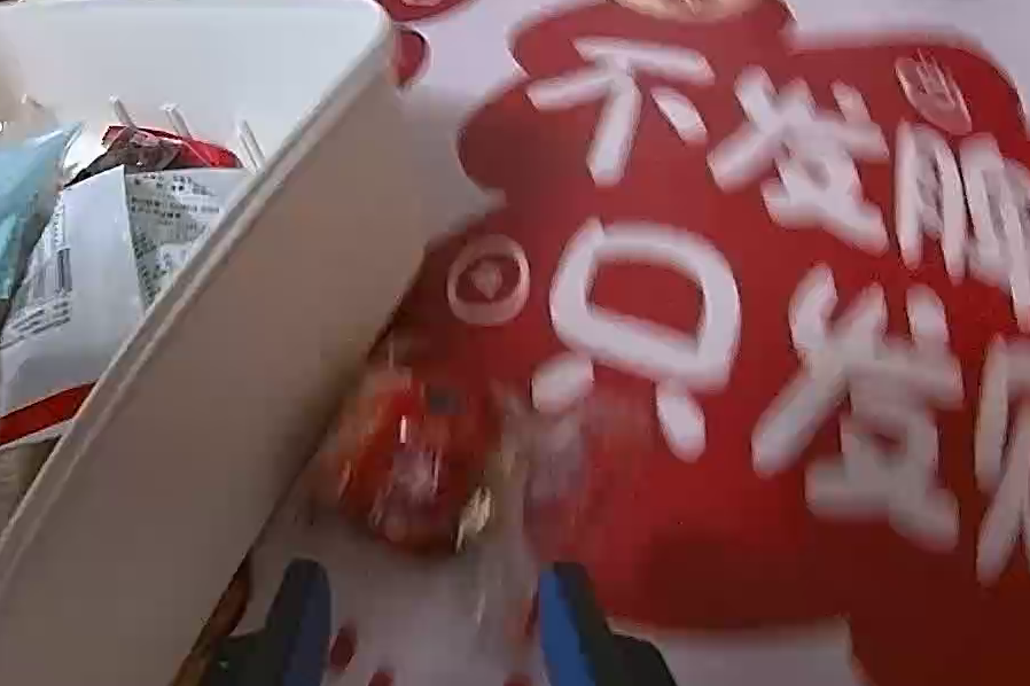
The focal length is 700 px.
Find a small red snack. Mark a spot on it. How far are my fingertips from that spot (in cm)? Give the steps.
Where the fingertips would meet: pixel (438, 591), depth ≈ 12.9 cm
Small red snack: pixel (414, 443), depth ≈ 16.1 cm
Forward = object depth − fingertip depth = 16.1 − 12.9 = 3.2 cm
Right of the fingertips ≈ -0.5 cm
Down from the fingertips ≈ -2.6 cm
Total distance = √(forward² + right² + down²) = √(3.2² + (-0.5)² + (-2.6)²) = 4.2 cm
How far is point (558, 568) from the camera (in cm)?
11.5
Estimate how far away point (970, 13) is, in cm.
23.8
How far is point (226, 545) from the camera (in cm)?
17.1
